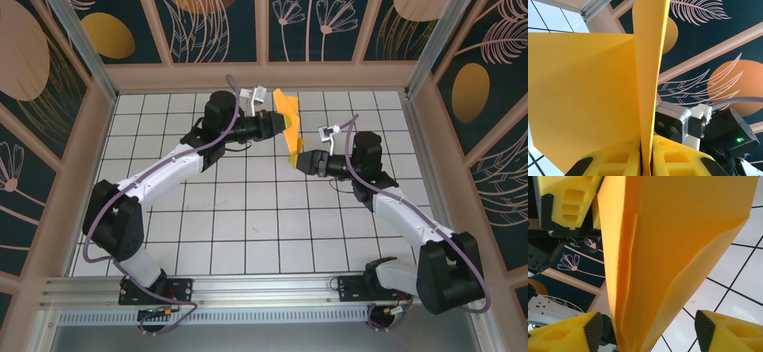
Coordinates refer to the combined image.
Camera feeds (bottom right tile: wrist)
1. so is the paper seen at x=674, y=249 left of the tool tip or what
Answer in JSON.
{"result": false}
